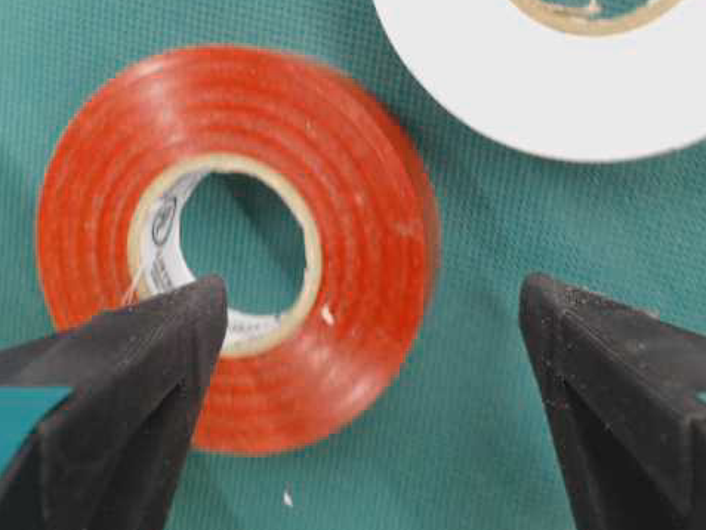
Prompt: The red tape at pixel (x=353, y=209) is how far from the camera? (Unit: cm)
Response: The red tape at pixel (x=353, y=209) sits about 16.7cm away.

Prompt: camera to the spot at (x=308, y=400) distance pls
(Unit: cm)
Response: Approximately 17.4cm.

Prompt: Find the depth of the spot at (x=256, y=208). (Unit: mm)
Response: Close to 190mm.

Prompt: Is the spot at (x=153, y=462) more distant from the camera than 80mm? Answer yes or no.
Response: Yes.

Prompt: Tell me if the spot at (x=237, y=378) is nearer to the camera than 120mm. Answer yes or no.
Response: No.

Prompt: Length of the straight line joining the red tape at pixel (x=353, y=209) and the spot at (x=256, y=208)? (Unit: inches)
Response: Approximately 1.2in.

